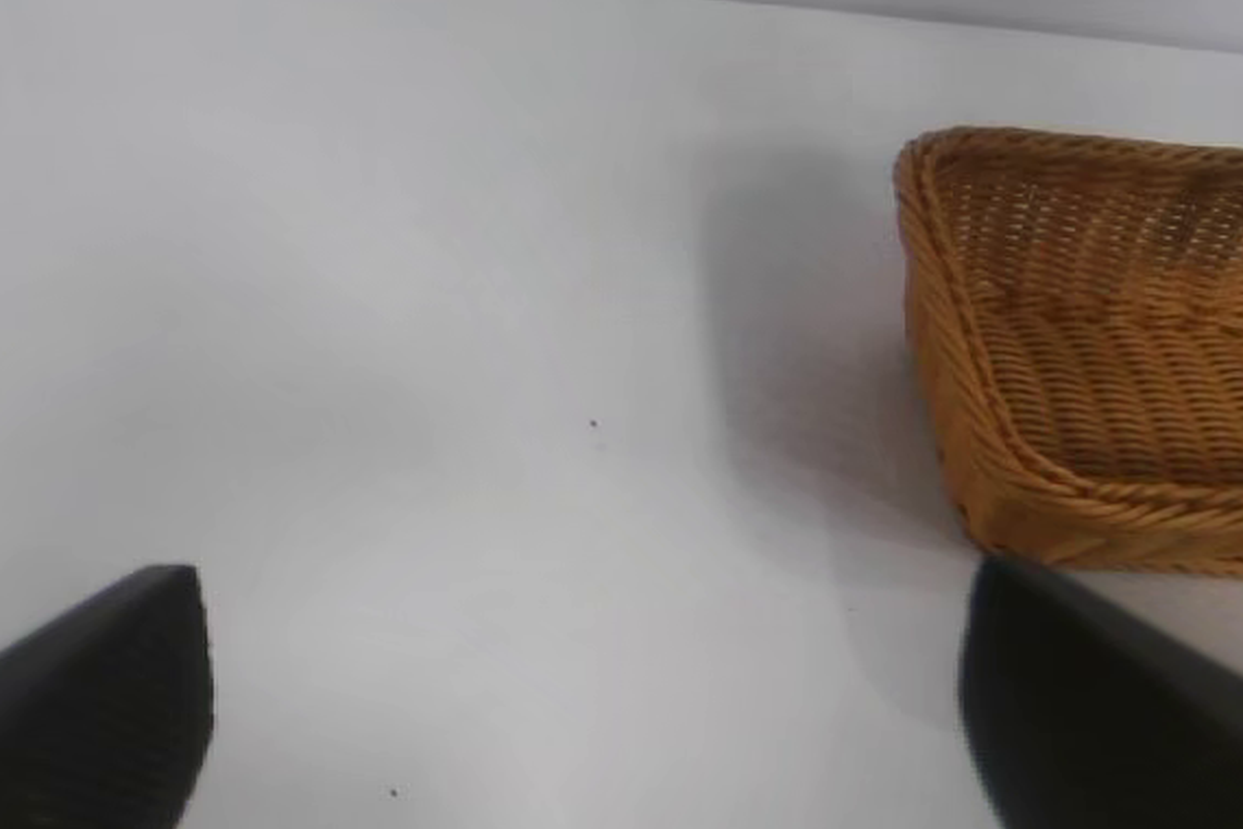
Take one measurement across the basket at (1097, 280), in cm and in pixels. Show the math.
Physical span ≈ 17.8 cm
Edges: (1090, 138), (1090, 566)
Span in the image = 566 - 138 = 428 px
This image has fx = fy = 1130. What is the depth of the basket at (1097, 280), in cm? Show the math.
Depth = focal length × physical span / span in the image = 1130 × 17.8 / 428 = 47.0 cm
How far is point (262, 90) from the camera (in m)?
0.569
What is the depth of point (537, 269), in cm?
51.4
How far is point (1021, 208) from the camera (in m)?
0.487
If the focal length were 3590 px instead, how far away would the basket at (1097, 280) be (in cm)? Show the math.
Depth = focal length × physical span / span in the image = 3590 × 17.8 / 428 = 149.3 cm
